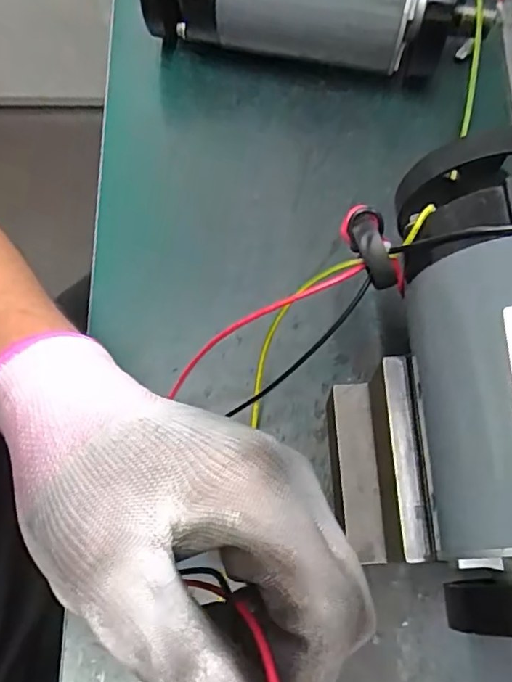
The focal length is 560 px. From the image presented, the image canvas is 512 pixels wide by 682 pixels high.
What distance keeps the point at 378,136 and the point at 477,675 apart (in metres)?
0.368

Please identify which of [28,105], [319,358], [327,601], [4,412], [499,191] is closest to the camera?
[327,601]

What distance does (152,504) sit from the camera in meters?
0.149

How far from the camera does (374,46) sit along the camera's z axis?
43.2cm

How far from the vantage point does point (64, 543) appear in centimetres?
14.8

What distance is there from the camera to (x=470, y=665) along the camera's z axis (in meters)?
0.293

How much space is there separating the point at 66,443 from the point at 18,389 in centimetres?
3.9

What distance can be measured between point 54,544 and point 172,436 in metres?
0.044

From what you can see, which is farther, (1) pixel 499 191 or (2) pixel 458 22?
(2) pixel 458 22

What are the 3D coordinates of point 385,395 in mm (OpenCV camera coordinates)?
(63, 29, 272)

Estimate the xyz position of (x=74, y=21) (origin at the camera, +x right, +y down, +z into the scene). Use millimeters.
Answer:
(-374, -641, 1265)

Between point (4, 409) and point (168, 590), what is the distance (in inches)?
3.69

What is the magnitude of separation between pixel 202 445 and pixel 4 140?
56.00 inches

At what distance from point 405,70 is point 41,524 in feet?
1.357

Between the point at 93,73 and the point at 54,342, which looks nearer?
the point at 54,342

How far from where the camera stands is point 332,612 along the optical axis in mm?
137

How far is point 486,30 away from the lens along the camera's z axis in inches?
17.17

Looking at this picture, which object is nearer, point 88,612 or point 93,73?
point 88,612

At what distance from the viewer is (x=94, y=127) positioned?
1.347 m

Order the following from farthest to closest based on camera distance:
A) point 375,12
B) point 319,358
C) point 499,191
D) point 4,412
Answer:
point 375,12, point 319,358, point 499,191, point 4,412

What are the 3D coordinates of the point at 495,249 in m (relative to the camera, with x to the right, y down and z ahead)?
(0.100, -0.036, 0.242)

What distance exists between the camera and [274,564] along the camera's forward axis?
0.140 m

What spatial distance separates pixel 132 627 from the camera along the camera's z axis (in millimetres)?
135
